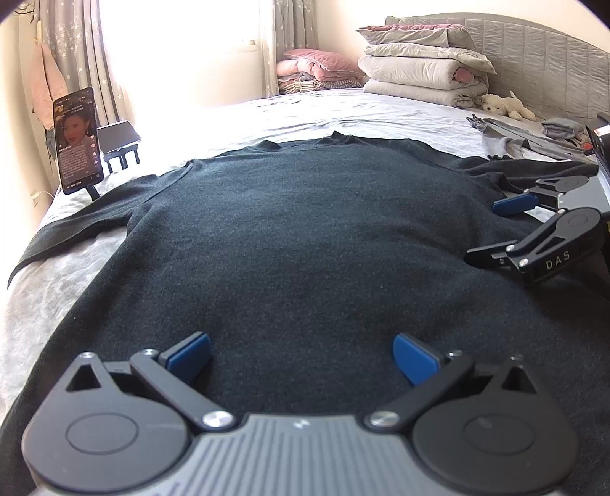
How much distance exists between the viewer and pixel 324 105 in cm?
93.6

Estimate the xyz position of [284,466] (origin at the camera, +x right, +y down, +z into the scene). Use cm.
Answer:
(-0.3, 3.6, 4.3)

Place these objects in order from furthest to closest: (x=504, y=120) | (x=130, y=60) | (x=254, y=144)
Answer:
(x=130, y=60) → (x=504, y=120) → (x=254, y=144)

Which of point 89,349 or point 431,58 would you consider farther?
point 431,58

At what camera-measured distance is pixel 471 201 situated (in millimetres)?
258

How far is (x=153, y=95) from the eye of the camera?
176.5 centimetres

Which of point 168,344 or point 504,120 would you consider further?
point 504,120

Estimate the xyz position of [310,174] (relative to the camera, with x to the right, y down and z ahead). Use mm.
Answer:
(13, -115, 335)

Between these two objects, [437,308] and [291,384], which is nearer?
[291,384]

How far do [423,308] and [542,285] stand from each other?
109 mm

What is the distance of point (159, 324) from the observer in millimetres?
154

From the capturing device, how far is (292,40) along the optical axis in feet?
6.62

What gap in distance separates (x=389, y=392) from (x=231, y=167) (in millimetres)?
350

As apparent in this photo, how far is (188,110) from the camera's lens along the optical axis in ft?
6.56

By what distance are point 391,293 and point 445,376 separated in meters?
0.09

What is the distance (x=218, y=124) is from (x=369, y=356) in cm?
87.9

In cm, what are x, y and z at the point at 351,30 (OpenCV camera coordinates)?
(45.5, -209.7, 182.6)

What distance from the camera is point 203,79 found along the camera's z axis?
1.92 metres

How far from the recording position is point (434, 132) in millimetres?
547

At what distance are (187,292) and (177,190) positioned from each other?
0.19m

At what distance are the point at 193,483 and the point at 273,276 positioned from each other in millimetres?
154

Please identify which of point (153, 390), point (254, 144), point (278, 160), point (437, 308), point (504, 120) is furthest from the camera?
point (504, 120)

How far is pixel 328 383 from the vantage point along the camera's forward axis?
122 mm
